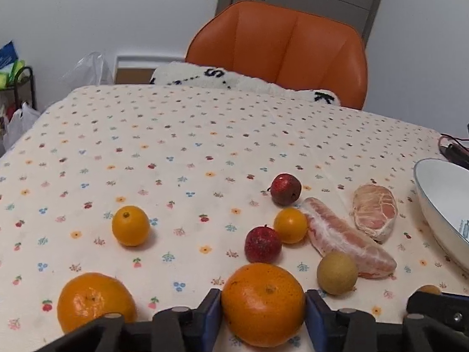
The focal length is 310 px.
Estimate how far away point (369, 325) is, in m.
0.09
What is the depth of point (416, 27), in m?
1.18
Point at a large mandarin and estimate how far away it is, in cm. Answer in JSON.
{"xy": [264, 305], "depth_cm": 13.3}
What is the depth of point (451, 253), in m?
0.24
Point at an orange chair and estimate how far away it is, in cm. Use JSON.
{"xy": [280, 44], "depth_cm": 75.5}
